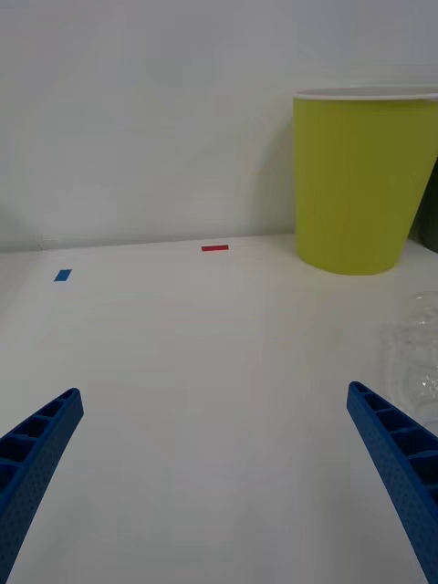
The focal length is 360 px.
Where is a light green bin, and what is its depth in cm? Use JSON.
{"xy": [361, 178], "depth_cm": 43.5}
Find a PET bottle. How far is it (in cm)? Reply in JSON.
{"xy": [415, 351], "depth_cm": 36.9}
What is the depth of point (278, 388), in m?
0.337
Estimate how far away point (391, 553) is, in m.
0.221
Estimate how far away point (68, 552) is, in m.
0.229
